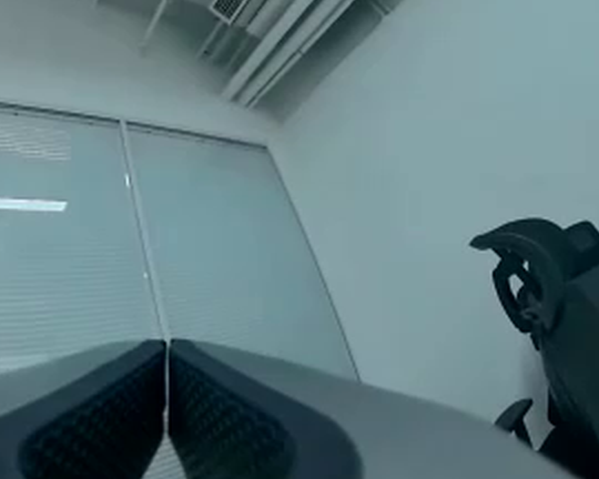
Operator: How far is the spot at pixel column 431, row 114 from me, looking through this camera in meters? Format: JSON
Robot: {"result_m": 1.9}
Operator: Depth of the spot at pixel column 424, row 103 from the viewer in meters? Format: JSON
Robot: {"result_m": 1.9}
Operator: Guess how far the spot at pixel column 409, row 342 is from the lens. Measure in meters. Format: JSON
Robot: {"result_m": 1.9}
